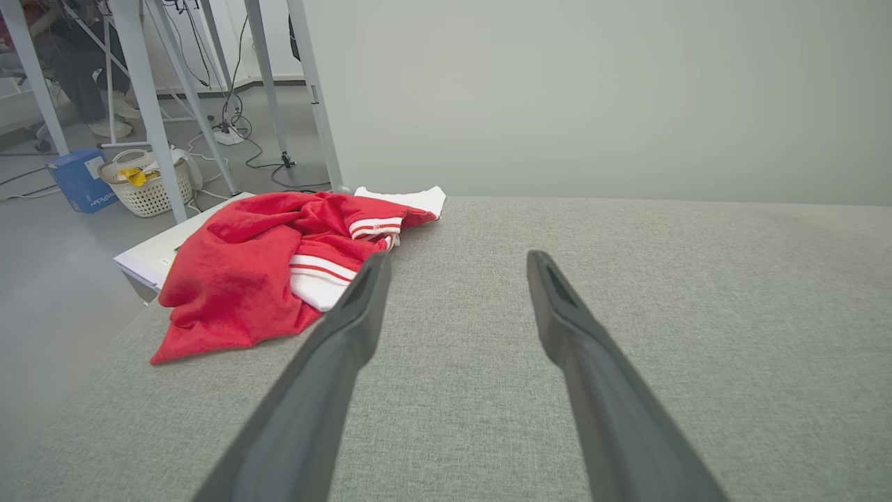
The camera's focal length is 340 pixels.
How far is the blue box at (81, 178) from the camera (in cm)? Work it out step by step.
True size ≈ 18.7 cm
Opposite edges: (71, 152), (95, 211)
Apparent size = sqrt((95 - 71)^2 + (211 - 152)^2) = 64 px
Depth = focal length * true size / apparent size = 340 * 18.7 / 64 = 99.3 cm
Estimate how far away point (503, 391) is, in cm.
21.6
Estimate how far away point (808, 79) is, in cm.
47.1
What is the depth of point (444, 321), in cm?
26.2
